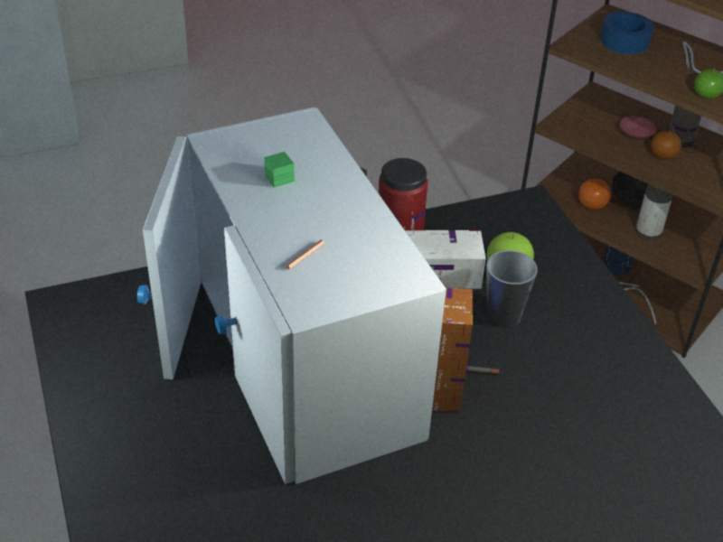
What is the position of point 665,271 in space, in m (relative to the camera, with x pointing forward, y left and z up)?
(2.618, -0.754, -0.001)

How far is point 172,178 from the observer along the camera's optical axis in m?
1.483

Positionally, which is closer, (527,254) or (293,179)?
(293,179)

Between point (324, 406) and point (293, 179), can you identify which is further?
point (293, 179)

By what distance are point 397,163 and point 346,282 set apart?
499 mm

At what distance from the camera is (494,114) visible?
11.558 feet

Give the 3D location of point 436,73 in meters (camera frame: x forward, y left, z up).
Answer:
(3.699, -0.261, 0.691)

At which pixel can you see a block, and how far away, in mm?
(279, 169), 1456 mm

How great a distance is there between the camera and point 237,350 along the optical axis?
153.7 cm

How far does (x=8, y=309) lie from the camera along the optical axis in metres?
2.776

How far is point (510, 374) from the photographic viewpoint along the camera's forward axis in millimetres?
1627

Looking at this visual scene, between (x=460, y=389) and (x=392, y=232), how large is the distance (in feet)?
0.906

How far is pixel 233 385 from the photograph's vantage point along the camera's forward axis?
159.4 cm

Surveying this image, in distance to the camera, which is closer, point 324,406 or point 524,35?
point 324,406

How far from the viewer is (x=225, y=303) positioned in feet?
5.626

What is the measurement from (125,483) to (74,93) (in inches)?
92.55

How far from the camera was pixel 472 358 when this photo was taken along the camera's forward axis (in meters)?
1.650

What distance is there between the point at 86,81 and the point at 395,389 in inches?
99.11
